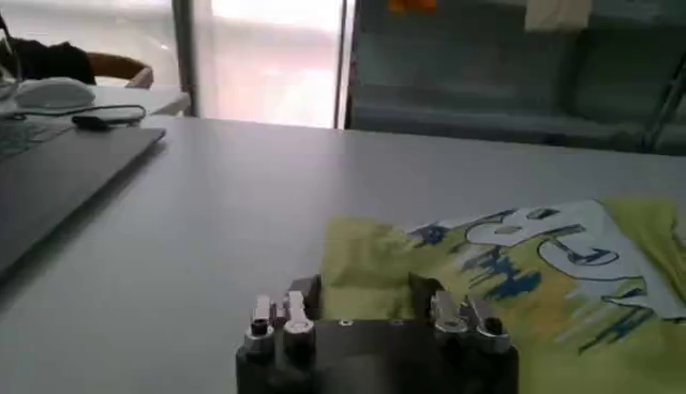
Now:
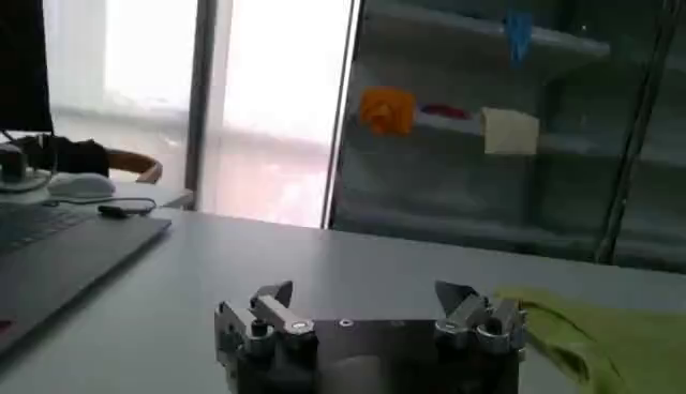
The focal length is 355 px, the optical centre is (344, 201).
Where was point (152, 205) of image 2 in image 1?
[141, 112]
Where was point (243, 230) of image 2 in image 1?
[253, 136]
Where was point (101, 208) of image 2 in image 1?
[75, 119]
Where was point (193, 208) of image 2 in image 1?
[193, 113]
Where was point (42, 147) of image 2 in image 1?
[10, 53]
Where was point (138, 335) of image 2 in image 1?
[135, 287]
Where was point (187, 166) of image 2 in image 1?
[180, 67]
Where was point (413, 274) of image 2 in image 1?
[462, 179]
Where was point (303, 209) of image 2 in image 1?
[312, 107]
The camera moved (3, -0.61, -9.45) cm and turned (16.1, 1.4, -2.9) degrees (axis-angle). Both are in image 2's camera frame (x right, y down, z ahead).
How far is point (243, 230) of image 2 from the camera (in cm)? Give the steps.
Match in image 1: (253, 136)
Lens distortion: small
With the camera's turn undone = (253, 136) rotated by (-16.1, -1.4, 2.9) degrees = (246, 232)
Parallax in x = 246 - 243 = 3 px, too small to triangulate
Depth by eye ~ 60.2 cm
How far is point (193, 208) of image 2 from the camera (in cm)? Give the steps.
Match in image 1: (193, 113)
Lens distortion: small
With the camera's turn undone = (193, 113) rotated by (-16.1, -1.4, 2.9) degrees = (190, 207)
Parallax in x = 190 - 193 = -3 px, too small to triangulate
Depth by eye ~ 181.3 cm
